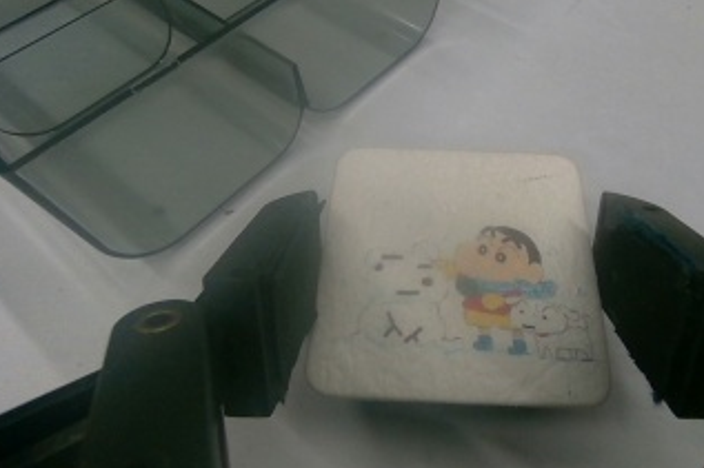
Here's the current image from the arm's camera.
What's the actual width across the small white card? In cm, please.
5.0
